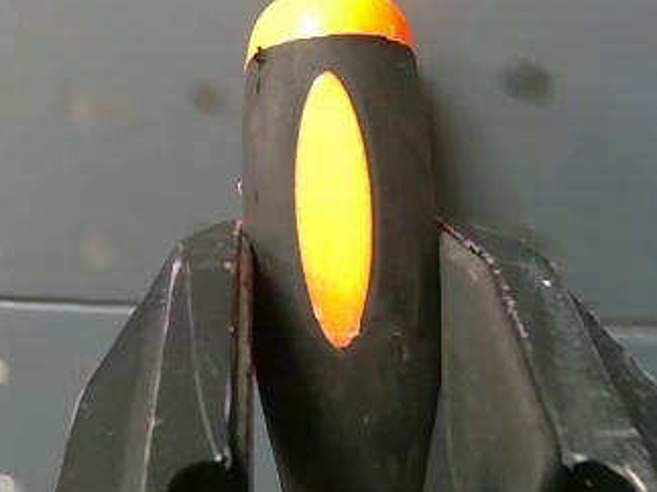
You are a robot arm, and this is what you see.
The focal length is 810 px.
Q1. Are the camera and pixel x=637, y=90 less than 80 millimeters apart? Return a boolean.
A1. False

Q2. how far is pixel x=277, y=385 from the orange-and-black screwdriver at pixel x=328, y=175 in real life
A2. 26 millimeters.

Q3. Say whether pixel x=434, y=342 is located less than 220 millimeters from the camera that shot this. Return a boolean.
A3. True

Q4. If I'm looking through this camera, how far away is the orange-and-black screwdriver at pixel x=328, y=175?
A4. 99 millimeters.

